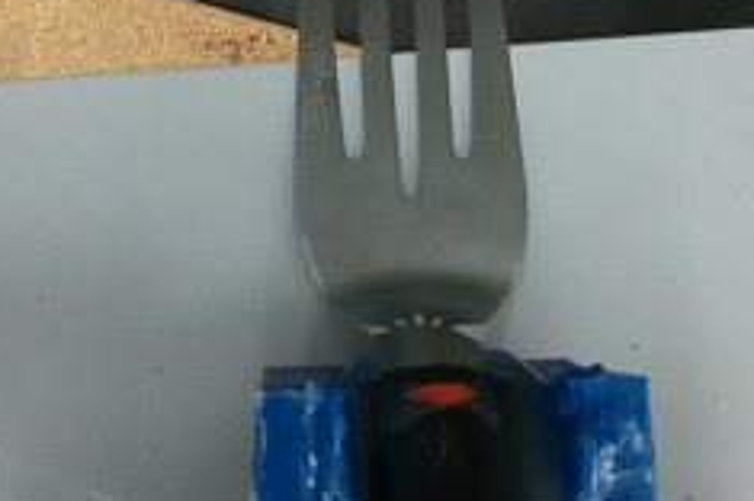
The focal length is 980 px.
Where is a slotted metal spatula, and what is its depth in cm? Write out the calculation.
Location: (421, 264)
Edge pixels: (296, 219), (524, 211)
Size in the image = sqrt((524 - 296)^2 + (219 - 211)^2) = 228 px
True size ≈ 4.1 cm
Depth = focal length * true size / size in the image = 980 * 4.1 / 228 = 17.6 cm
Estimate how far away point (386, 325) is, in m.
0.163
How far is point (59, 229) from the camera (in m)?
0.172
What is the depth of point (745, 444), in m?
0.167
